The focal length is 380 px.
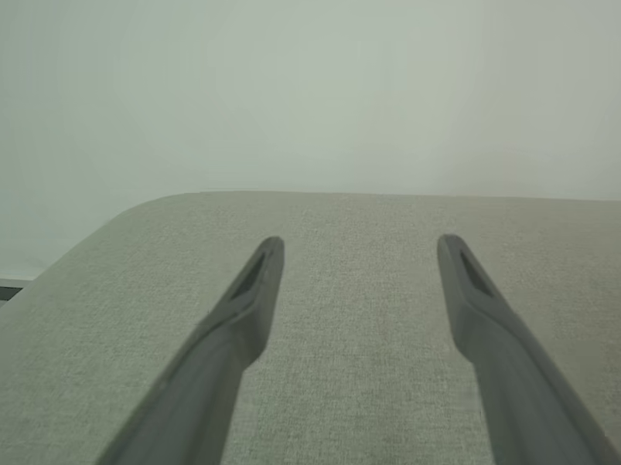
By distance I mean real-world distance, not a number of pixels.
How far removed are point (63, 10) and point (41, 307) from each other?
47.3 centimetres

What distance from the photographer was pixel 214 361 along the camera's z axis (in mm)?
71

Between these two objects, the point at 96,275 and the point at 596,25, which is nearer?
the point at 96,275

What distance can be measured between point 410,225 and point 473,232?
6.0 centimetres

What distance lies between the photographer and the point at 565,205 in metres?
0.384

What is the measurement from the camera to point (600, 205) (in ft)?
1.264

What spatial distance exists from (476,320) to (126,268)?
0.336 m

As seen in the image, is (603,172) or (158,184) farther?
(158,184)

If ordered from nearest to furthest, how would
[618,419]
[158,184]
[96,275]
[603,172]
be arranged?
[618,419] → [96,275] → [603,172] → [158,184]

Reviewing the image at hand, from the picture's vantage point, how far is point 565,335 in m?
0.222

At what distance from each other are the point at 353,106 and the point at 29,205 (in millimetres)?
626

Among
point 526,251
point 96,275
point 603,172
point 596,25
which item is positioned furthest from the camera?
point 603,172

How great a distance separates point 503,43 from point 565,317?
410mm

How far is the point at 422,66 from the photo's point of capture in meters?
0.512

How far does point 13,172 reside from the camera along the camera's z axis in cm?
71.5

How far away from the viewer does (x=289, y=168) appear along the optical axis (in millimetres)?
617

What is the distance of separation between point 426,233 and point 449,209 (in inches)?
2.62

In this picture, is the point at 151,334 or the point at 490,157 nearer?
the point at 151,334

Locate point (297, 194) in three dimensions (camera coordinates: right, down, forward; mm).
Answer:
(-15, -46, 458)

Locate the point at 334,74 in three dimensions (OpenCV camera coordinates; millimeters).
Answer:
(35, -227, 539)

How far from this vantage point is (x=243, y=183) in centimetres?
64.3

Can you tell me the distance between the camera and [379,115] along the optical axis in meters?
0.554

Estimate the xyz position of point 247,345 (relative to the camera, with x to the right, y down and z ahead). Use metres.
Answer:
(-0.014, 0.025, 0.083)
